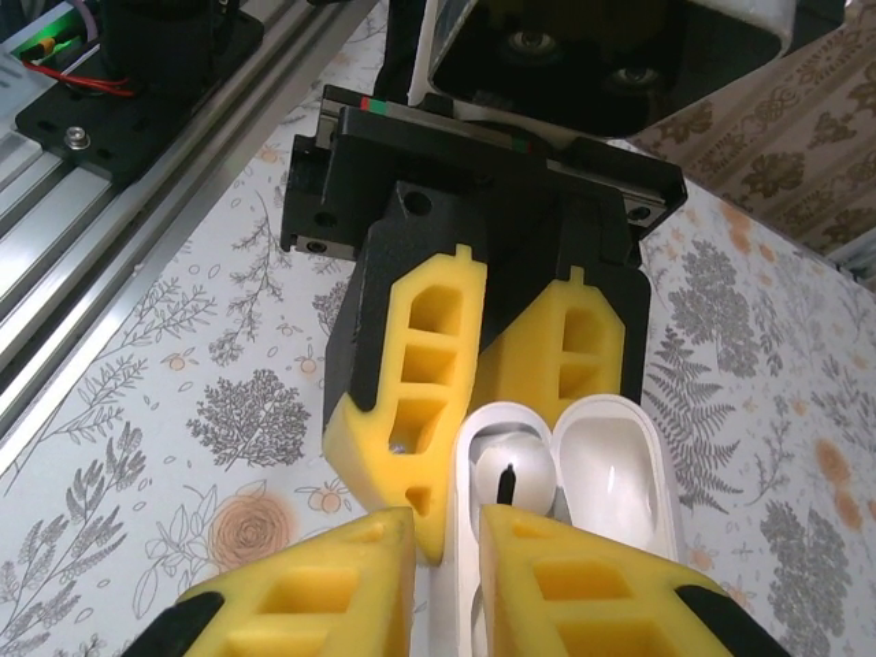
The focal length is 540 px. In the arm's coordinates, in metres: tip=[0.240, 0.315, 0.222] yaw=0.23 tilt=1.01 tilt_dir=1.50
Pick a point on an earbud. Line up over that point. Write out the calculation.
Earbud: at (515, 472)
Going straight down, the gripper lands at: (437, 535)
Offset right in the picture ≈ 0.010 m
Offset up in the picture ≈ 0.009 m
Picture right, in the arm's axes = (cos(yaw), sin(yaw)) = (cos(0.23), sin(0.23)) = (0.974, 0.228)
Picture up, in the arm's axes = (-sin(yaw), cos(yaw)) = (-0.228, 0.974)
Move = offset right × picture right + offset up × picture up = 0.010 × (0.974, 0.228) + 0.009 × (-0.228, 0.974) = (0.008, 0.011) m
New position = tip + move = (0.240, 0.315) + (0.008, 0.011) = (0.248, 0.326) m
Length of the move = √(0.008² + 0.011²) = 0.014 m
Already lined up (within 0.02 m)? 0.014 < 0.02, so yes
